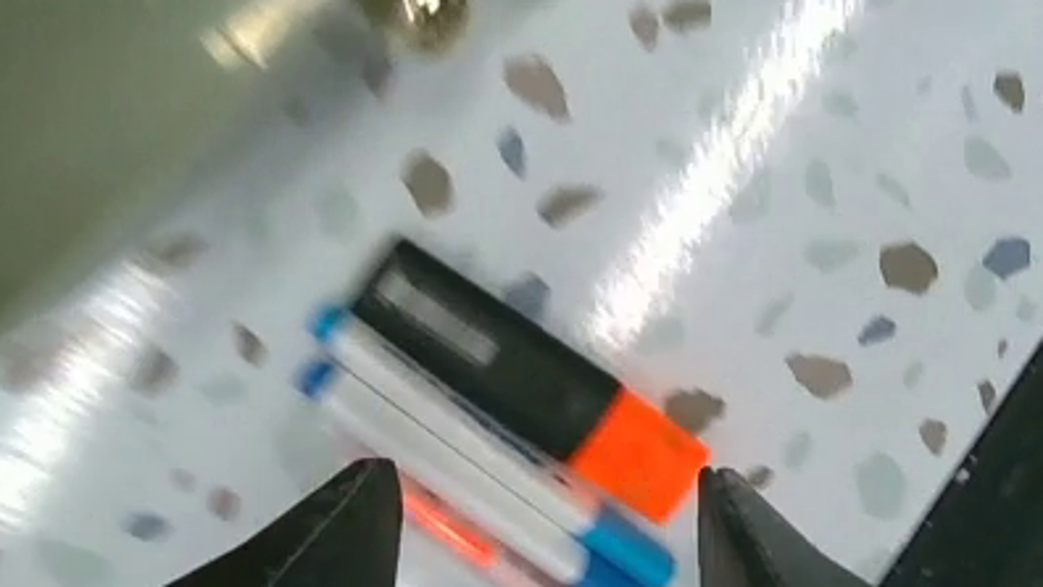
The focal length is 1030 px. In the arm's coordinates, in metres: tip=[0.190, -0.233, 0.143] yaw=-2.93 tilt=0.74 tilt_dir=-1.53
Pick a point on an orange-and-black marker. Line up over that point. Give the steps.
Orange-and-black marker: at (507, 367)
Spot straight below the gripper: (491, 346)
Error right in the image ≈ 0.004 m
Error up in the image ≈ -0.006 m
Image right, in the arm's axes = (cos(yaw), sin(yaw)) = (cos(-2.93), sin(-2.93)) = (-0.978, -0.210)
Image up, in the arm's axes = (-sin(yaw), cos(yaw)) = (0.210, -0.978)
Move = error right * image right + error up * image up = 0.004 * (-0.978, -0.210) + (-0.006) * (0.210, -0.978) = (-0.005, 0.005) m
Target = tip + move = (0.190, -0.233) + (-0.005, 0.005) = (0.185, -0.228) m
Distance to move = sqrt((-0.005)^2 + 0.005^2) = 0.007 m
Already lined up (within 0.02 m)? 0.007 < 0.02, so yes
